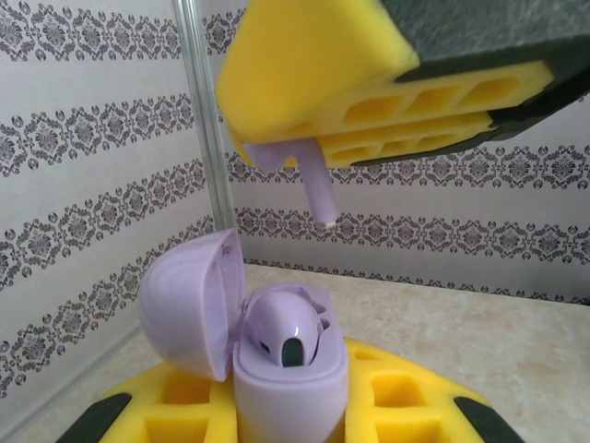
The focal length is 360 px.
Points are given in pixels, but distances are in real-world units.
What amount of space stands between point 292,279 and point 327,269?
0.117m

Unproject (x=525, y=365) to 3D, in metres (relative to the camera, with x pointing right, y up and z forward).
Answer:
(0.310, -0.184, 0.470)

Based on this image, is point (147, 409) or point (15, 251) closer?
point (147, 409)

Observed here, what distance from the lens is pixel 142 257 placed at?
66.8 cm

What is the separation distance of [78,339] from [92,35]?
1.540ft

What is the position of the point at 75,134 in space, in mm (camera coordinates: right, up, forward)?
(-319, 135, 537)

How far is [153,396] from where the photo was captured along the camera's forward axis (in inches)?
2.43

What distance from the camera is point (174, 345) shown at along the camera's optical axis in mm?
57

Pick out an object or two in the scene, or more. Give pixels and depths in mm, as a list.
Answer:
- lid [189, 299]: 56 mm
- seated earbud [288, 335]: 58 mm
- purple charging case [293, 374]: 56 mm

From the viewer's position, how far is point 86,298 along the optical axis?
0.568m

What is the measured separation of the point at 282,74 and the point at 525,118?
6.5cm

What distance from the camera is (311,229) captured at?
2.621 feet

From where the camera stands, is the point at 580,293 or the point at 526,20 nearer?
the point at 526,20

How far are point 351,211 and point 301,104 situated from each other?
2.269 feet

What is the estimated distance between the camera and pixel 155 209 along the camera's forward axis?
69.0 cm

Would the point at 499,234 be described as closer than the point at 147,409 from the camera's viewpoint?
No

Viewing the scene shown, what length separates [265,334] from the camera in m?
0.061

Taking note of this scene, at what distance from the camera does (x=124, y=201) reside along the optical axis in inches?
24.64
